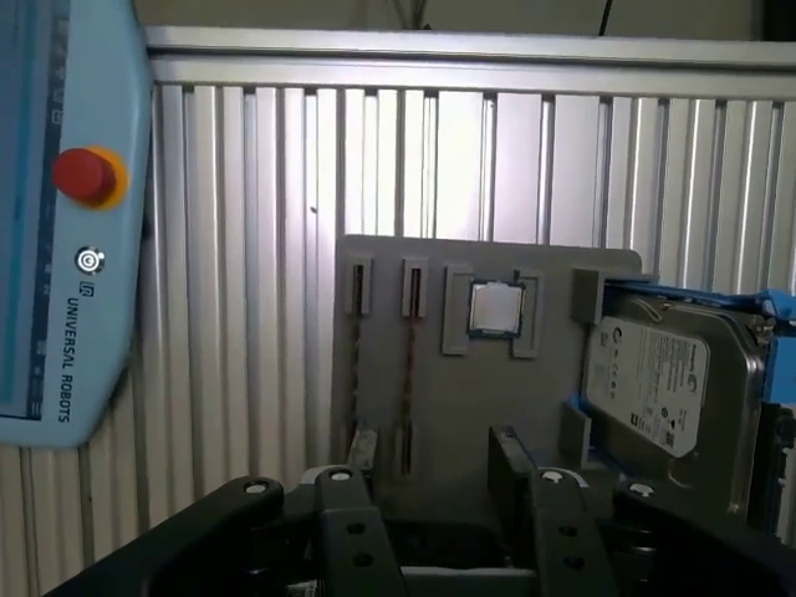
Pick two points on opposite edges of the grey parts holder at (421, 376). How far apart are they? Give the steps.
Actual size ≈ 19.0 cm
Opposite edges: (476, 514), (491, 243)
Size in the image = √((491 − 476)² + (514 − 243)²) = 271 px
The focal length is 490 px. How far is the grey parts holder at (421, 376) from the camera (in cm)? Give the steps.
Depth = focal length × actual size / size in the image = 490 × 19.0 / 271 = 34.4 cm
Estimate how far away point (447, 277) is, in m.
0.319
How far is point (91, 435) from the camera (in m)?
0.314
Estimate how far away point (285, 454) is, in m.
0.345
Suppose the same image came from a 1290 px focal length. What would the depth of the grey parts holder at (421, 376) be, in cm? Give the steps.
Depth = focal length × actual size / size in the image = 1290 × 19.0 / 271 = 90.4 cm
